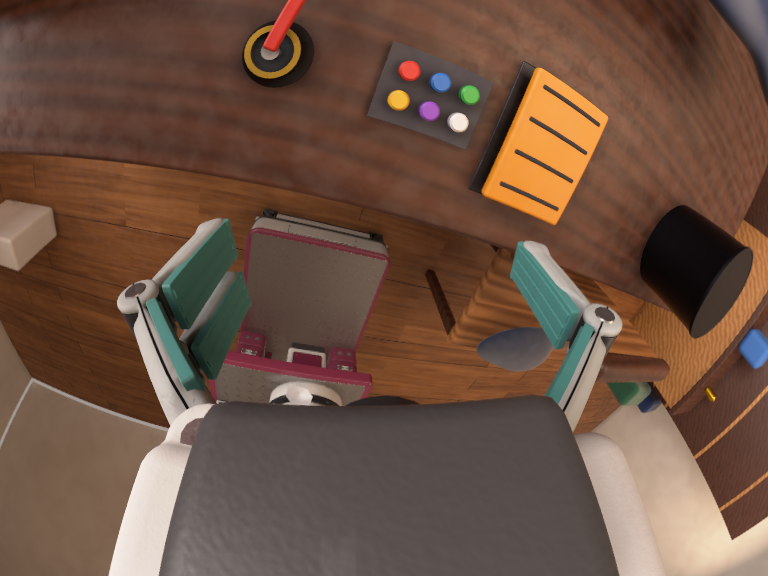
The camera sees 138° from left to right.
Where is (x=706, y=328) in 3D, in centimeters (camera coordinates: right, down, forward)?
(80.4, 10.1, 49.8)

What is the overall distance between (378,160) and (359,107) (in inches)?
3.32

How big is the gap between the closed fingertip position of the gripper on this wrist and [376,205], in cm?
37.2

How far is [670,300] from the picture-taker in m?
0.538

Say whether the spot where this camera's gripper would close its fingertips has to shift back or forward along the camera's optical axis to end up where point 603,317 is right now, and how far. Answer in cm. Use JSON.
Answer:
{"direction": "back", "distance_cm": 4.8}

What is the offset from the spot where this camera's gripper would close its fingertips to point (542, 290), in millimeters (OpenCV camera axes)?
(62, 13, -23)

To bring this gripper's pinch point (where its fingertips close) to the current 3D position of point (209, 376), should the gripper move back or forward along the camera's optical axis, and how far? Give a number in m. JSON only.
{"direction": "back", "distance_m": 0.029}

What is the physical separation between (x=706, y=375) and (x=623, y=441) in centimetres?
227.2

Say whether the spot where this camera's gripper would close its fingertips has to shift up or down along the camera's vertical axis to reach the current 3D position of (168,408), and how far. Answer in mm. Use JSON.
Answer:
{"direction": "down", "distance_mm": 37}

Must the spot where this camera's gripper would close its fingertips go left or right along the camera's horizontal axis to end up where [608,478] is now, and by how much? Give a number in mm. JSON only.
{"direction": "right", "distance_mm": 36}

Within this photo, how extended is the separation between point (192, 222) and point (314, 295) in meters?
0.651

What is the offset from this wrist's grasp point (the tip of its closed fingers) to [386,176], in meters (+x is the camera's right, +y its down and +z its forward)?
(0.007, -0.155, 0.326)

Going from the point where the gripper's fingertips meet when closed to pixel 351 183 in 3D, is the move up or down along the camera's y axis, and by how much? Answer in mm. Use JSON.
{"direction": "up", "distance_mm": 145}

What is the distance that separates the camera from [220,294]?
0.118 meters

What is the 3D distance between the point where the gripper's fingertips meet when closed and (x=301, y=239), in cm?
99.6

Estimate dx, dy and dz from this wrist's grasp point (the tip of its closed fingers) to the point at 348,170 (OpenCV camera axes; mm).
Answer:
(-49, -161, 314)

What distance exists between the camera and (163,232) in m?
1.205

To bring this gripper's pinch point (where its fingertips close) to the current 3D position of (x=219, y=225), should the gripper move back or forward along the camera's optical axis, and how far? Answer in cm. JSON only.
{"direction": "back", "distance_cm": 2.0}

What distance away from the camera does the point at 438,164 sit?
0.455m

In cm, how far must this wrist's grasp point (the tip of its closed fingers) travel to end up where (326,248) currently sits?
100.1
